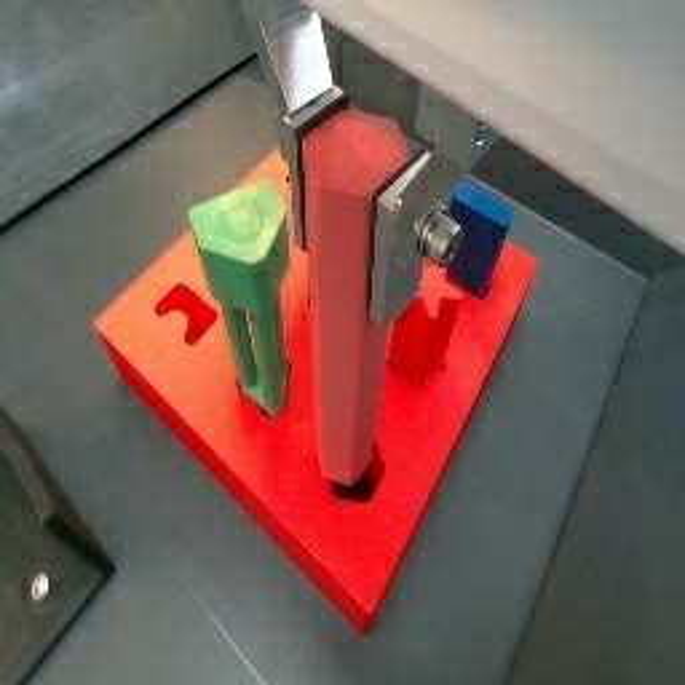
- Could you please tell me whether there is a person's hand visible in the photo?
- No, there is no person's hand visible.
- If I'm looking through this camera, how far away is the green peg @ 247,295? Reply in plain English.
- The green peg @ 247,295 is at a depth of 18.3 cm.
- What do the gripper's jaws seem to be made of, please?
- Mostly silvery metal
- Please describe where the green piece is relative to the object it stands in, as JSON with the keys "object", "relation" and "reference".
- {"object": "green piece", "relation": "in", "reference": "red board"}
